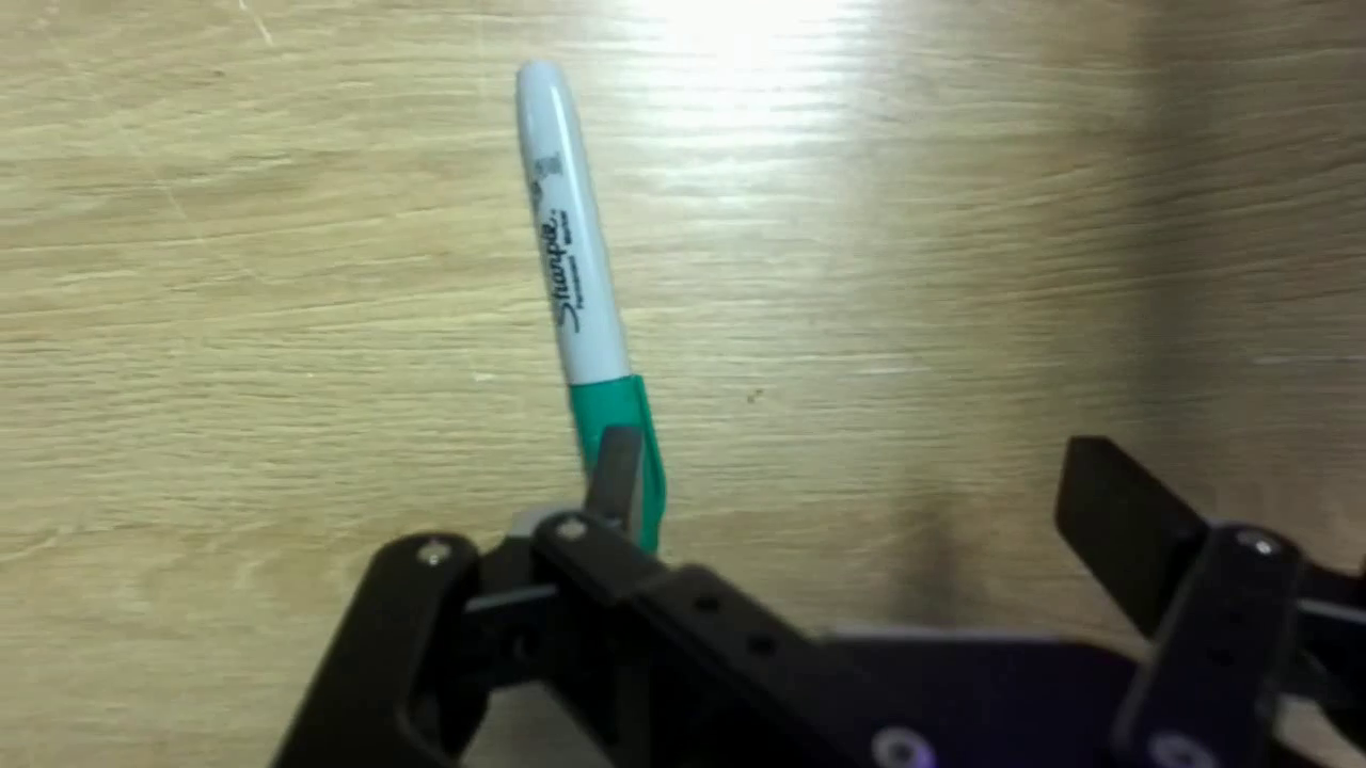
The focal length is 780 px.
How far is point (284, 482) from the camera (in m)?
0.234
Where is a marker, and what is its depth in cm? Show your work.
Pixel: (609, 401)
Opposite edges: (552, 315), (614, 301)
Apparent span = √((614 − 552)² + (315 − 301)²) = 64 px
Physical span ≈ 1.8 cm
Depth = focal length × physical span ÷ apparent span = 780 × 1.8 ÷ 64 = 21.9 cm
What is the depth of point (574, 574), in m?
0.106
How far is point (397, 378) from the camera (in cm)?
23.1
